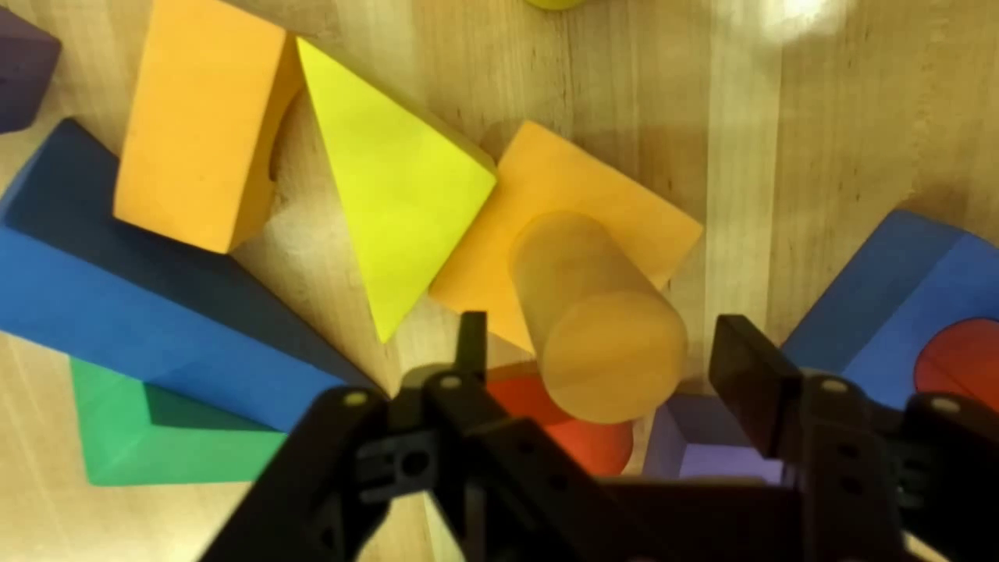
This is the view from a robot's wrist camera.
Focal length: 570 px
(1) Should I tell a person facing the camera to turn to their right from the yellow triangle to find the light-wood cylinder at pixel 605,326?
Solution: No.
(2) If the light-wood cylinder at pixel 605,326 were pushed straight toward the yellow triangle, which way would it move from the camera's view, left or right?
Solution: Left.
